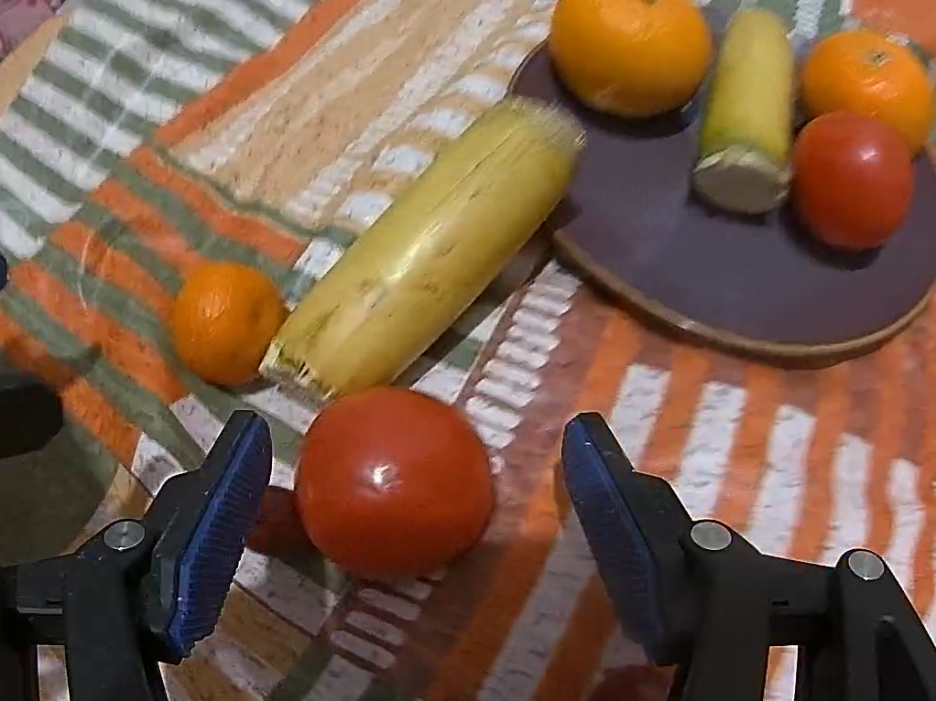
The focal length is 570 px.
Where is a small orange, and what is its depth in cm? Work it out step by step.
Pixel: (228, 313)
Opposite edges: (196, 375), (252, 267)
Span in pixels = √((252 − 196)² + (375 − 267)²) = 122 px
True span ≈ 3.7 cm
Distance from the camera = focal length × true span / span in pixels = 570 × 3.7 / 122 = 17.3 cm
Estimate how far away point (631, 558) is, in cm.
7.2
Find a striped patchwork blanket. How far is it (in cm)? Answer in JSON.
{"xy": [269, 70], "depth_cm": 27.1}
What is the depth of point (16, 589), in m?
0.058
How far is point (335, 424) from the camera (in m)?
0.120
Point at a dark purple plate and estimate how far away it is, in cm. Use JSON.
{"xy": [747, 285], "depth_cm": 16.3}
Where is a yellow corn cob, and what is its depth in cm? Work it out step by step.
Pixel: (437, 247)
Opposite edges: (385, 213), (475, 299)
Span in pixels = √((475 − 385)² + (299 − 213)²) = 124 px
True span ≈ 3.4 cm
Distance from the camera = focal length × true span / span in pixels = 570 × 3.4 / 124 = 15.6 cm
